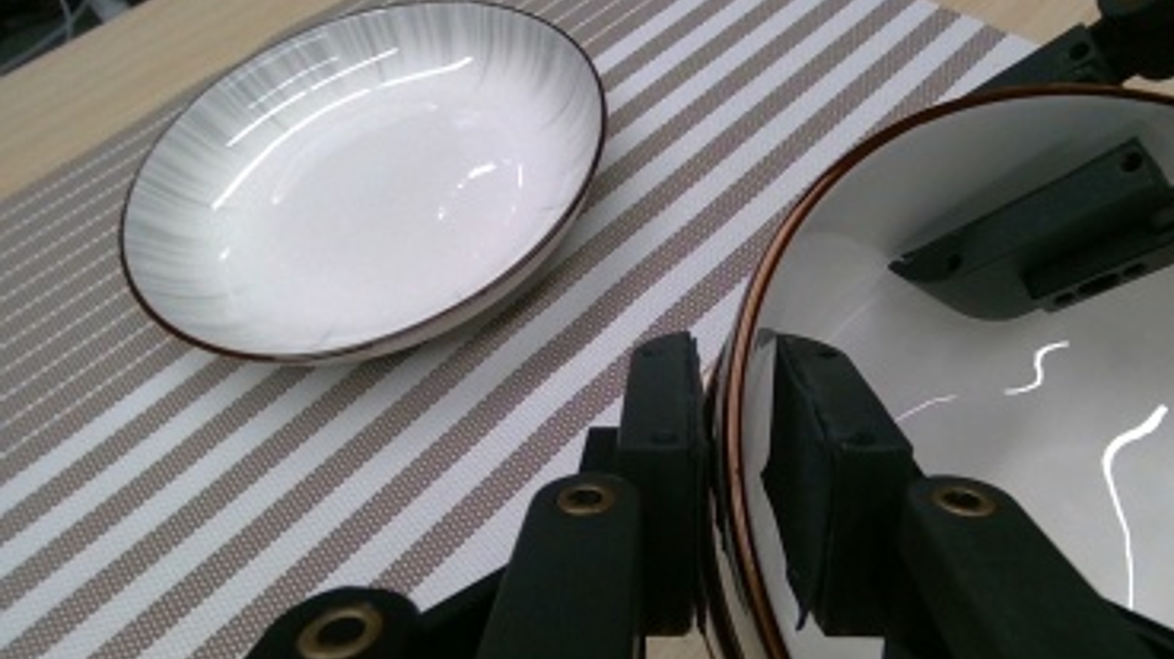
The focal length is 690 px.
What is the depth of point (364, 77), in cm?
30.7
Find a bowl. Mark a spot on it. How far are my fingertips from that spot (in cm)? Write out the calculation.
Where the fingertips would meet: at (733, 405), depth: about 11.4 cm
Bowl: at (357, 192), depth: about 28.0 cm
Forward = object depth - fingertip depth = 28.0 - 11.4 = 16.6 cm
Right of the fingertips: about -13.8 cm
Down from the fingertips: about -7.6 cm
Distance = sqrt(forward^2 + right^2 + down^2) = sqrt(16.6^2 + (-13.8)^2 + (-7.6)^2) = 22.9 cm
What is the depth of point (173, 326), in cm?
22.0
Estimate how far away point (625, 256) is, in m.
0.256
